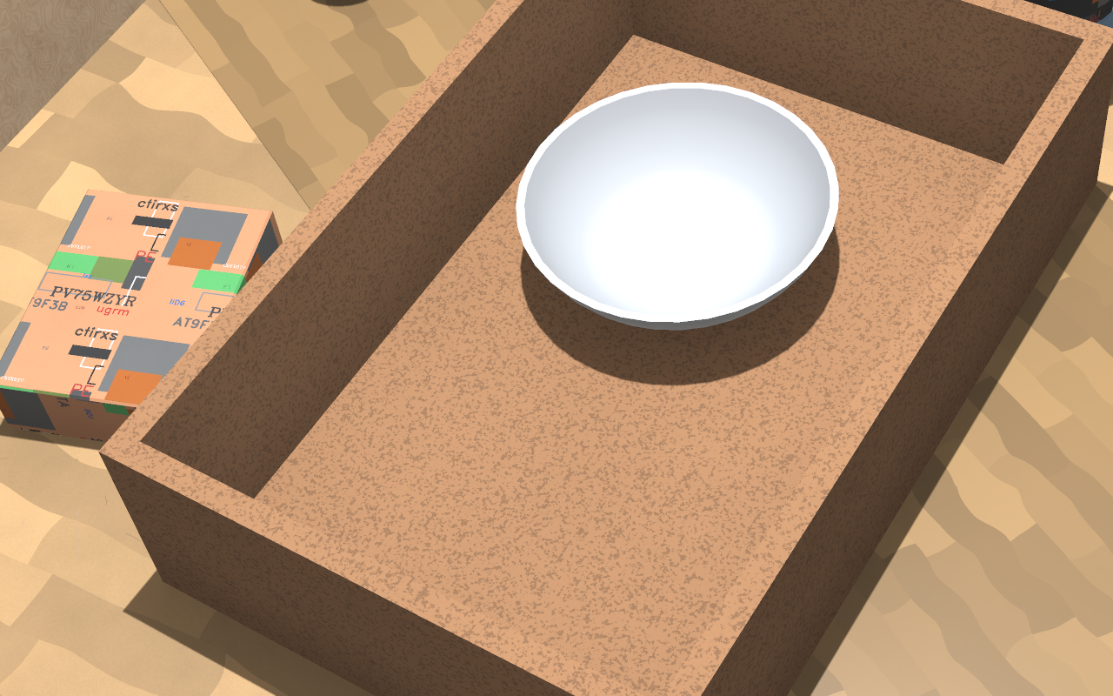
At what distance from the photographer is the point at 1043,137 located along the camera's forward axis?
64.1cm

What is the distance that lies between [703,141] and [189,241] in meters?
0.19

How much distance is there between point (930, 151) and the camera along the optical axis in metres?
0.74

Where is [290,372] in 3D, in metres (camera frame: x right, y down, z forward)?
(-0.089, 0.008, 0.665)

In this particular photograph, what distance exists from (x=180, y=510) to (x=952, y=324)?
24.3 centimetres

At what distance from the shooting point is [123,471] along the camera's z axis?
0.60 metres

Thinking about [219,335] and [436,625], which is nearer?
[436,625]

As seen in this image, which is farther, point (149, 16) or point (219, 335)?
point (149, 16)

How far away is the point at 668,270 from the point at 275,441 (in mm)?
153

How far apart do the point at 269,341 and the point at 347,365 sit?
54mm

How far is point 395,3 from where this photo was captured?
0.83 m

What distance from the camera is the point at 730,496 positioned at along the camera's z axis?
655 mm

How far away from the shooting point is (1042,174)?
646mm

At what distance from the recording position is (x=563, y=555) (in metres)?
0.65

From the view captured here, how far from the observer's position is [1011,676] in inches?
23.92

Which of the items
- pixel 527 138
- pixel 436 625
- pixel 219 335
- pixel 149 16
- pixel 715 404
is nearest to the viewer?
pixel 436 625

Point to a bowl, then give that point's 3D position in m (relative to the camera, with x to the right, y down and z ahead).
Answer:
(677, 204), at (0.044, -0.052, 0.731)

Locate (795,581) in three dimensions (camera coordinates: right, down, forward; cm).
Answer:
(6.8, 6.7, 57.0)
